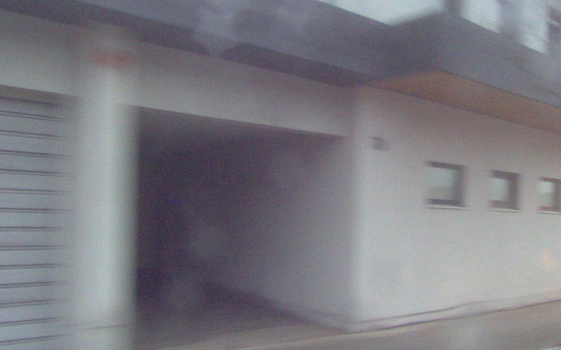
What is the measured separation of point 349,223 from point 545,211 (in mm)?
4978

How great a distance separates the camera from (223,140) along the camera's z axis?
10441 mm

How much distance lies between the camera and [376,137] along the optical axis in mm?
7440

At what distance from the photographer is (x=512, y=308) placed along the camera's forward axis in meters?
9.20

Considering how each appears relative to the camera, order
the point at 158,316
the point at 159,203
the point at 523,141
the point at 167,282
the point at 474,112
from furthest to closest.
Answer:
the point at 159,203 > the point at 167,282 > the point at 523,141 > the point at 474,112 > the point at 158,316

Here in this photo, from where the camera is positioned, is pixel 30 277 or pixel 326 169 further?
pixel 326 169

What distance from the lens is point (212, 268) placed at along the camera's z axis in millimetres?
10744

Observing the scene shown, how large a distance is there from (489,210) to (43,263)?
21.9ft

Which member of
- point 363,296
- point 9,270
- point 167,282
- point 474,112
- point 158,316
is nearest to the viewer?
point 9,270

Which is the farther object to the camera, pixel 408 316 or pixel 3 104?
pixel 408 316

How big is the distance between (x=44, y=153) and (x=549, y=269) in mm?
8901

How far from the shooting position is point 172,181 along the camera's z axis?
12.8 m

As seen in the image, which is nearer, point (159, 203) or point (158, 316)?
point (158, 316)

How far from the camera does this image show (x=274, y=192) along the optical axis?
9.04m

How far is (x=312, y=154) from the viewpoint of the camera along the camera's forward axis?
822cm

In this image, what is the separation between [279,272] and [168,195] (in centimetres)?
479

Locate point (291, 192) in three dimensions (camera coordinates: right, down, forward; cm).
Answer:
(17, 26, 862)

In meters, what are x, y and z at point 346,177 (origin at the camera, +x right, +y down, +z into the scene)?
(0.87, 0.03, 7.53)

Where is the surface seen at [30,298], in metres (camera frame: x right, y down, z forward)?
(-2.32, 1.11, 5.40)

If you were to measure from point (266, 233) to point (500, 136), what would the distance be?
412 centimetres

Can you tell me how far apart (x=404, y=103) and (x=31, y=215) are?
189 inches

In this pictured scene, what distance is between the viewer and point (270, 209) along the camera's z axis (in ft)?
29.9

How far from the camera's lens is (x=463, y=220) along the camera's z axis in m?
8.65
